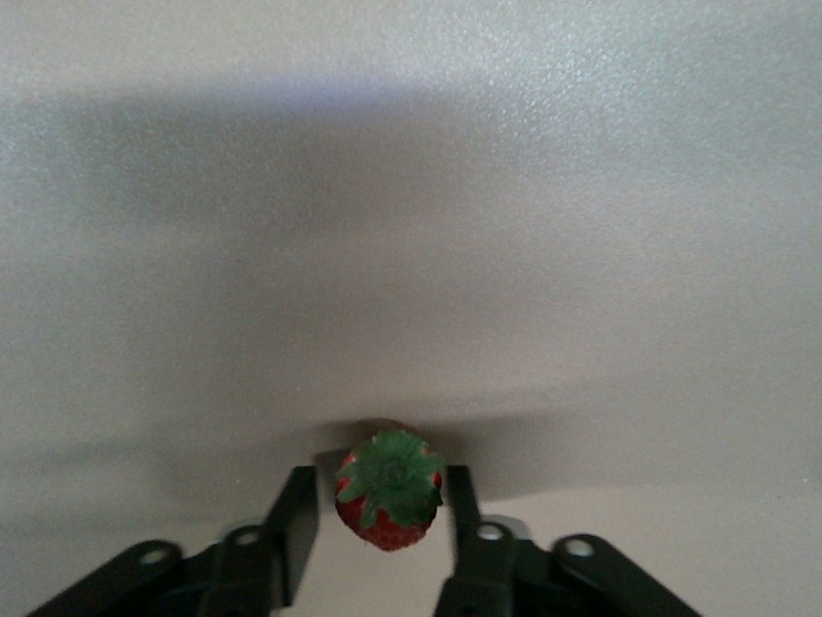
### Give me the width of the strawberry, please.
A. 5.1 cm B. 1.7 cm C. 0.9 cm D. 2.9 cm
D

